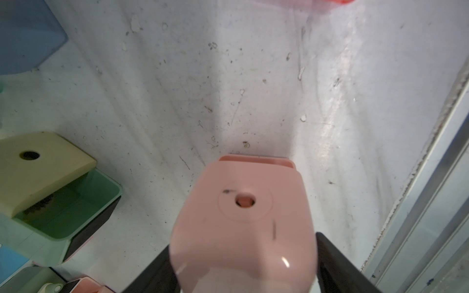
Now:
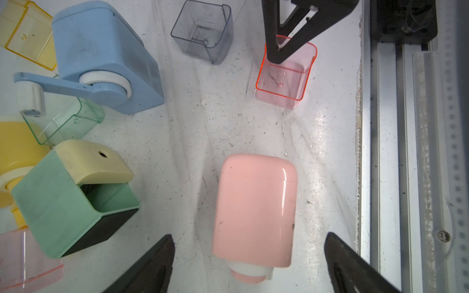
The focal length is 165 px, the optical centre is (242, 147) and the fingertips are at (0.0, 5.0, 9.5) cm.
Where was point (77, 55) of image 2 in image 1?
out of view
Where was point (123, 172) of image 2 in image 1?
[77, 167]
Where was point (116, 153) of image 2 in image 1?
[56, 135]
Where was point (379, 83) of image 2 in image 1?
out of view
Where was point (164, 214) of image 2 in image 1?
[152, 196]
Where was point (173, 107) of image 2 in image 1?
[88, 45]
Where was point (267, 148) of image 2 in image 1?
[270, 110]
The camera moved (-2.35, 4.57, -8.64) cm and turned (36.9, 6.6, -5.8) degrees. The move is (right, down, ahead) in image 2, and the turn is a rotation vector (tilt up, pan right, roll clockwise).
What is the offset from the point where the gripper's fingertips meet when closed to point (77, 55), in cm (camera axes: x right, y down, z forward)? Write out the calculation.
Match in image 1: out of view, so can't triangulate
Depth: about 12.3 cm
Right of the camera: about -12.3 cm
Down from the camera: about -6.4 cm
Offset = (right, down, depth) - fingertips = (-12.3, -6.4, 12.3) - (0.0, 5.0, 9.5) = (-12.3, -11.4, 2.8) cm
Between the fingers? no
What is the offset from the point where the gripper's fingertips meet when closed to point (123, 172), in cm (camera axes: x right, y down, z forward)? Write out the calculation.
Match in image 1: (77, 167)
Lens distortion: small
With the camera's turn undone = (77, 167) rotated by (-36.9, -6.6, 5.8) degrees = (-48, 290)
Disparity in x = -48 - 123 = -171 px
Pixels from centre = -48 - 242 = -290 px
Depth = (focal length * move right - pixels from centre * move ahead) / disparity = (165 * (-2.35) - (-290) * (-8.64)) / (-171) = (-387.75 - 2505.6) / (-171) = -2893.35 / (-171) = 16.9 cm
Right of the camera: about -12.2 cm
Down from the camera: about 2.4 cm
Offset = (right, down, depth) - fingertips = (-12.2, 2.4, 16.9) - (0.0, 5.0, 9.5) = (-12.2, -2.6, 7.4) cm
Between the fingers? no
